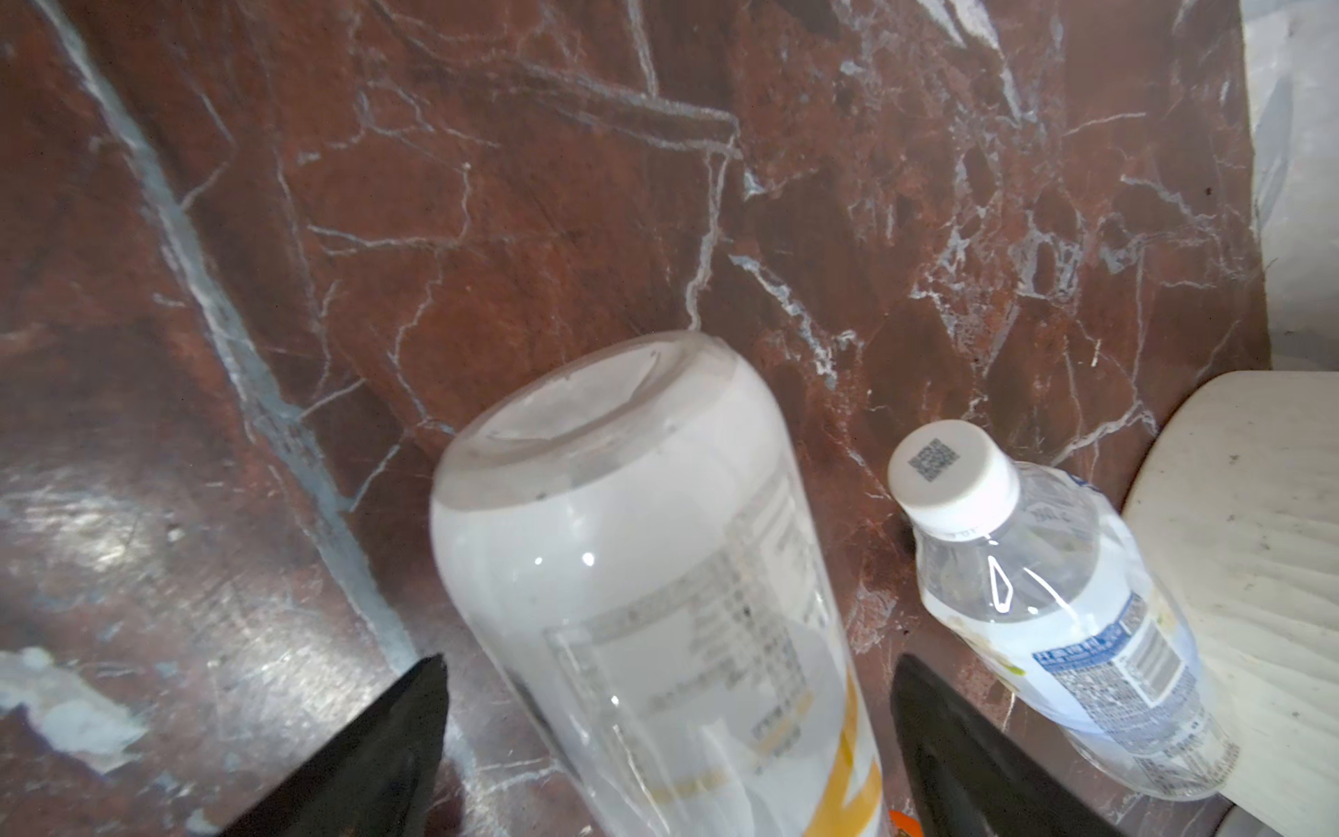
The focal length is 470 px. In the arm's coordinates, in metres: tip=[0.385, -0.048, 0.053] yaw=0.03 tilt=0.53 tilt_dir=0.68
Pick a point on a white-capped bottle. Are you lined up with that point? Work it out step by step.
White-capped bottle: pixel (1050, 616)
Spot straight below the gripper: (596, 584)
Error right in the picture ~ 0.115 m
Error up in the picture ~ -0.008 m
Picture right, in the arm's axes = (cos(yaw), sin(yaw)) = (cos(0.03), sin(0.03)) = (1.000, 0.030)
Picture up, in the arm's axes = (-sin(yaw), cos(yaw)) = (-0.030, 1.000)
Move = error right * picture right + error up * picture up = 0.115 * (1.000, 0.030) + (-0.008) * (-0.030, 1.000) = (0.115, -0.005) m
Goal = tip + move = (0.385, -0.048) + (0.115, -0.005) = (0.500, -0.053) m
Length of the move = sqrt(0.115**2 + (-0.005)**2) = 0.115 m
Lined up (within 0.02 m)? 0.115 >= 0.02, so no
